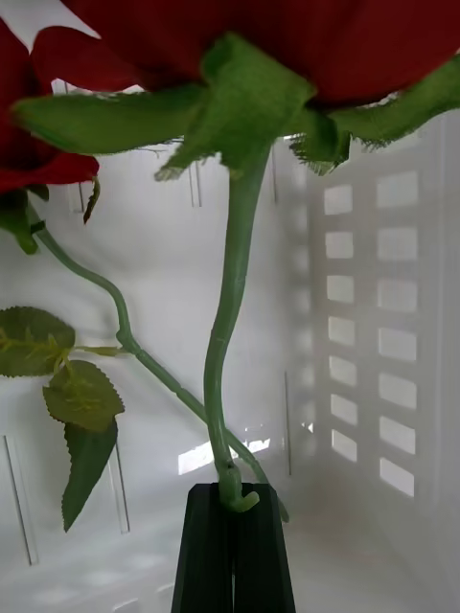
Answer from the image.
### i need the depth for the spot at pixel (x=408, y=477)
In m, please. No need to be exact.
0.20 m.

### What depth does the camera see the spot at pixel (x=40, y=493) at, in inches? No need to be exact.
8 in.

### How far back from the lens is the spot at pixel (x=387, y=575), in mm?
205 mm.

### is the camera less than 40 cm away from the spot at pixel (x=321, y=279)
Yes.

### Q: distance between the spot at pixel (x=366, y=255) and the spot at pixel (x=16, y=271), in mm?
178 mm.

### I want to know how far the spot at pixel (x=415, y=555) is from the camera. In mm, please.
201 mm.

